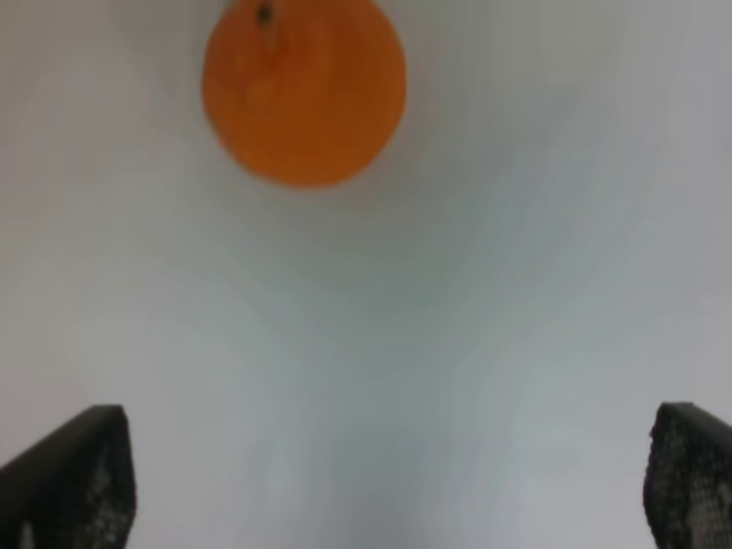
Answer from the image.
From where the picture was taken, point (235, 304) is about 0.343 meters away.
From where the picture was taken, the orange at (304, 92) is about 0.294 meters away.
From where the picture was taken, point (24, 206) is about 0.341 meters away.
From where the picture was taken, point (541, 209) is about 0.338 meters away.
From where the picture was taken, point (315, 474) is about 0.349 meters away.
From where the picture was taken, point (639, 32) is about 0.332 meters away.
